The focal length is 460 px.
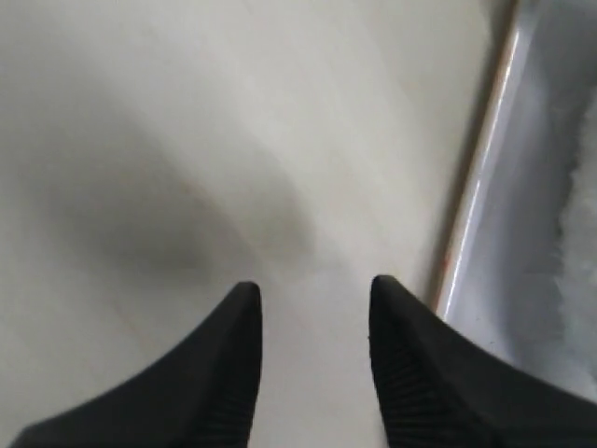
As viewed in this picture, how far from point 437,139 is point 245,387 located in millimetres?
103

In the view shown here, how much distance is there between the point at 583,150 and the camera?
0.545 feet

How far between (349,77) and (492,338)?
113 millimetres

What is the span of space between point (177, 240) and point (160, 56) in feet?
0.175

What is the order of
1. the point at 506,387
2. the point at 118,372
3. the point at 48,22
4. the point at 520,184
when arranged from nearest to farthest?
the point at 506,387, the point at 48,22, the point at 118,372, the point at 520,184

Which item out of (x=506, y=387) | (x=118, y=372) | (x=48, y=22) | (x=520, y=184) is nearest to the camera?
(x=506, y=387)

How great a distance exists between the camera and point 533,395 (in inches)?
2.47

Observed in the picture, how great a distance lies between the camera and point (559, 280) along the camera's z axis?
178 millimetres

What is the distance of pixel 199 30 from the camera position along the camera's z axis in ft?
0.430

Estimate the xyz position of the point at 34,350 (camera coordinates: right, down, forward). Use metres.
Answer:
(-0.076, 0.042, 0.134)

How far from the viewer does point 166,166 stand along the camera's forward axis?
13.5 cm

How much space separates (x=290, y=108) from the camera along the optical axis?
5.57 inches

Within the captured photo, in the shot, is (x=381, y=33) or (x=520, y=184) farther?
(x=520, y=184)

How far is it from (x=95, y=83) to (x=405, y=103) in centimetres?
9.4

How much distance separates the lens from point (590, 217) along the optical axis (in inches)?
6.23

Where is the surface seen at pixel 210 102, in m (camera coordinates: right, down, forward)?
(-0.026, -0.030, 0.135)

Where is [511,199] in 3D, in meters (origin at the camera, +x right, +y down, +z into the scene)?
(0.077, -0.002, 0.166)

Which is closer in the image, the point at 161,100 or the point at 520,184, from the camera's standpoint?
the point at 161,100

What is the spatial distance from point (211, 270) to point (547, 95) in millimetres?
129

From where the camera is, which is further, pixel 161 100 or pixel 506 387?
pixel 161 100

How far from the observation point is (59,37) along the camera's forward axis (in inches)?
4.82

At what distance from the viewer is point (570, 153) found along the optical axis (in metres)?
0.168

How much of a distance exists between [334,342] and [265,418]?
0.116 ft
